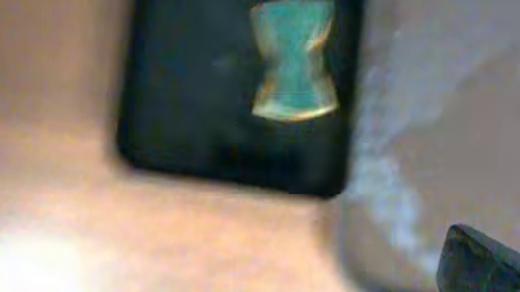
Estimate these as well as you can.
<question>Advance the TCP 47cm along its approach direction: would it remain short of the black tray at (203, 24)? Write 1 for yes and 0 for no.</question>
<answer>0</answer>
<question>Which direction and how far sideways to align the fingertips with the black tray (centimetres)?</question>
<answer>Right by 1.2cm</answer>
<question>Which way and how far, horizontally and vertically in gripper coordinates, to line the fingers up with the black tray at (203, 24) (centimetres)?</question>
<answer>Right by 1.2cm, down by 8.7cm</answer>
